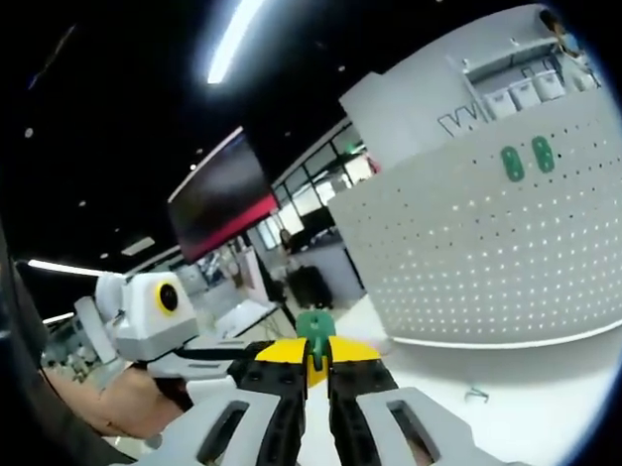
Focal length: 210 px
Q: Which one is deeper in the image, the spot at (441, 379) or the spot at (248, 277)?
A: the spot at (248, 277)
Q: From the camera, how far is the spot at (248, 92), in centimeters?
A: 198.5 cm
Q: Which one is less deep in the scene, the spot at (193, 117) or the spot at (463, 374)?
A: the spot at (463, 374)
Q: In the actual world, the spot at (193, 117) is how far from the spot at (441, 379), in centimeters?
A: 279.1 cm
